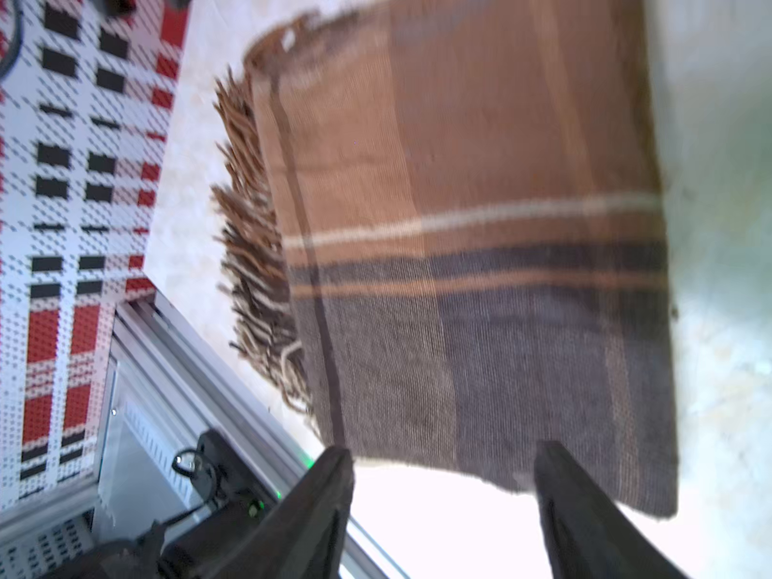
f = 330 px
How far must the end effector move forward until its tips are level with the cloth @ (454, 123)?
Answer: 5 in
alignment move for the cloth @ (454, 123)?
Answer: 0 in to the right, 3 in up
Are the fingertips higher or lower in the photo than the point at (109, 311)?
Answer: lower
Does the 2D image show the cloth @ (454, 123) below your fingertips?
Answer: no
